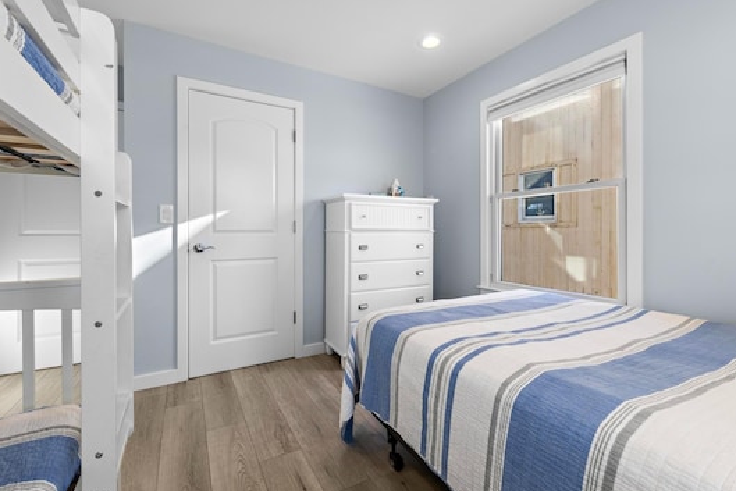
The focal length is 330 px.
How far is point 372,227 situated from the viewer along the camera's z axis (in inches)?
96.4

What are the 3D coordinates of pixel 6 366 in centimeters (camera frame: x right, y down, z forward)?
(-242, 81, 216)

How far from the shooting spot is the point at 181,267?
85.7 inches

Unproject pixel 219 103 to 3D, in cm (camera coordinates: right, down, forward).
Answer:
(-104, -99, 227)

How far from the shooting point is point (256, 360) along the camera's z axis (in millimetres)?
2450

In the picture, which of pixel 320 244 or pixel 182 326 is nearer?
pixel 182 326

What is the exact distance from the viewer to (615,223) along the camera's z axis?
1987mm

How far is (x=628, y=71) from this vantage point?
1.80 meters

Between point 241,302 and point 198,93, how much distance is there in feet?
4.84

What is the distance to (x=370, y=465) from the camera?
56.3 inches

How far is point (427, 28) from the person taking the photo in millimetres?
2139

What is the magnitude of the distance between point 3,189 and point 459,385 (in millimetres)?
3025

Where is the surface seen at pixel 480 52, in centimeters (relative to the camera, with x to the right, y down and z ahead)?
(81, -140, 243)

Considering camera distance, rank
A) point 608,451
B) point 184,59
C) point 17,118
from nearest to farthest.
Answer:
point 17,118
point 608,451
point 184,59

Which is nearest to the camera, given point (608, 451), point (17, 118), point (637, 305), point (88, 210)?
point (17, 118)

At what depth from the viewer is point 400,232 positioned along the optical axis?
8.46ft

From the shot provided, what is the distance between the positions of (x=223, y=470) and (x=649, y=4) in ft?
9.69

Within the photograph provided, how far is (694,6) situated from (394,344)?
2056mm

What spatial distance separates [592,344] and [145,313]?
2.36 metres

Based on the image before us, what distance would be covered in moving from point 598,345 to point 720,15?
5.26 feet

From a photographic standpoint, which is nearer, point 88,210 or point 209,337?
point 88,210

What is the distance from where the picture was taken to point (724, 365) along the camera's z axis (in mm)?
1003

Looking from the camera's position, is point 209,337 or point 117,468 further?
point 209,337
